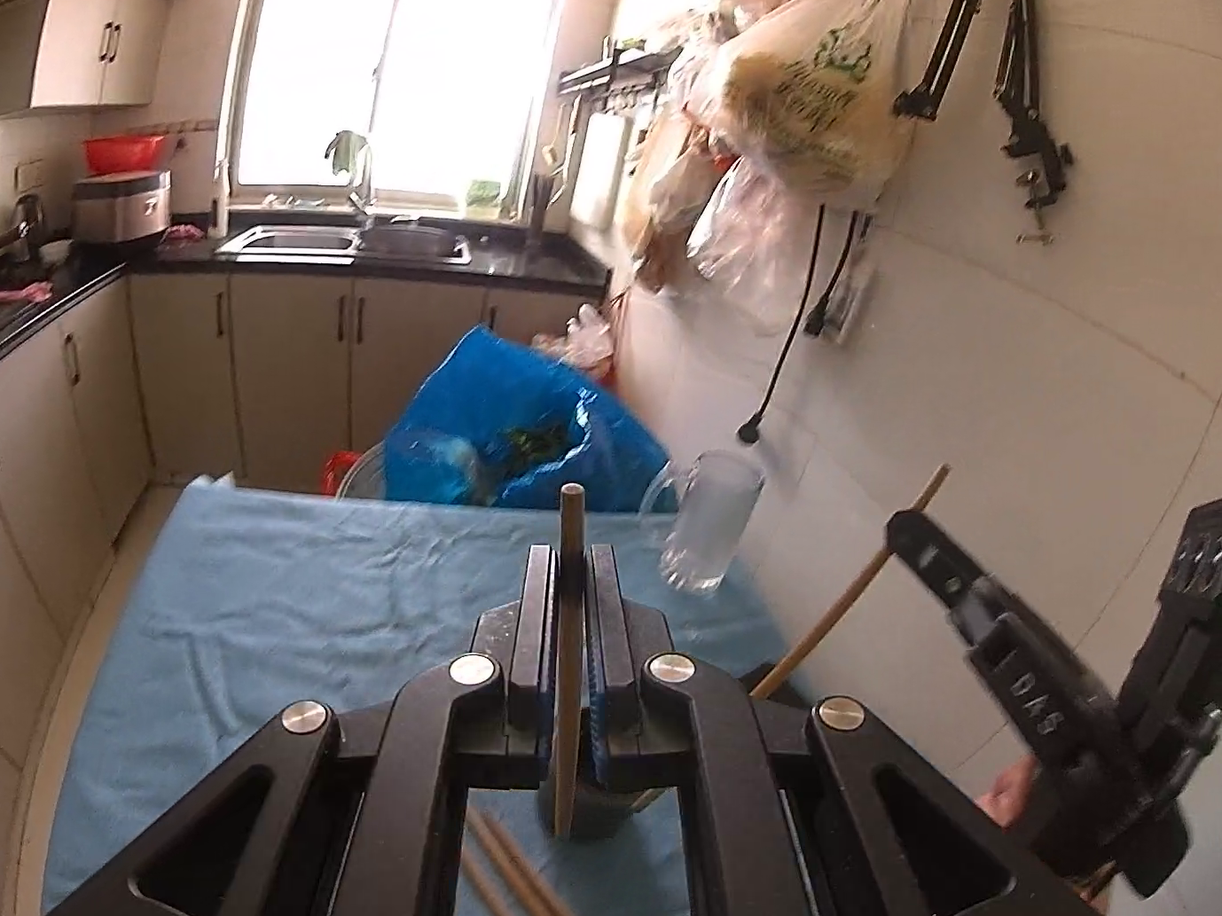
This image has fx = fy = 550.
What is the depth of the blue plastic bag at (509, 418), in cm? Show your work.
Real size ~ 39.4 cm
Edge pixels: (405, 411), (644, 427)
Apparent size = sqrt((644 - 405)**2 + (427 - 411)**2) = 240 px
Distance = focal length * real size / apparent size = 550 * 39.4 / 240 = 90.3 cm
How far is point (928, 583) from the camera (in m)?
0.155
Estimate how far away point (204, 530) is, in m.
0.508
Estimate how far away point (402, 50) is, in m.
1.580
